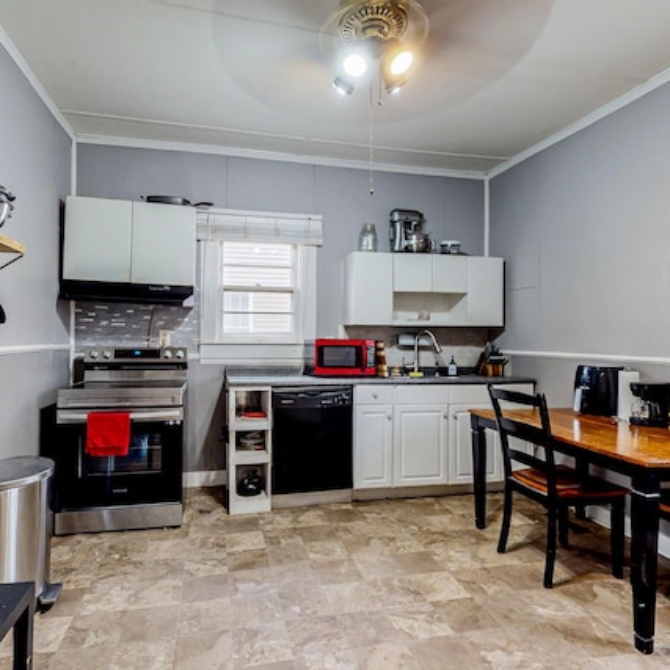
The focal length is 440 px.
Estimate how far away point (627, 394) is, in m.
2.70
